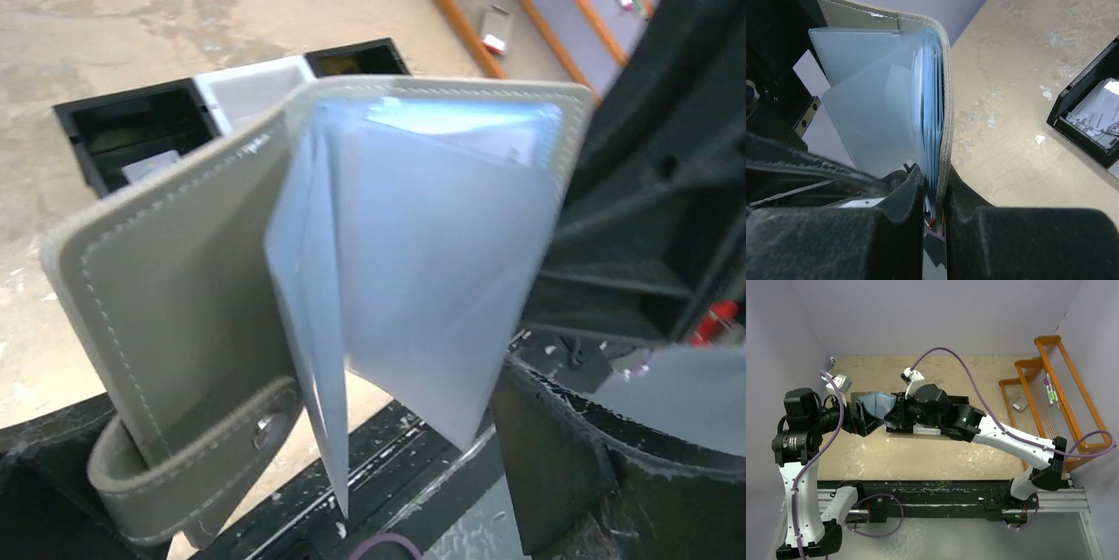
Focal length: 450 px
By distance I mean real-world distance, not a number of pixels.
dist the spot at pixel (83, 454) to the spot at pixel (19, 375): 39.7 cm
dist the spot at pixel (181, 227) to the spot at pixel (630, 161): 12.3 cm
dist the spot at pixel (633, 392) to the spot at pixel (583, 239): 62.7 cm
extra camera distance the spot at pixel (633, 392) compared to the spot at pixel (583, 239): 51.7 cm
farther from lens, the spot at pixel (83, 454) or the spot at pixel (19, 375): the spot at pixel (19, 375)
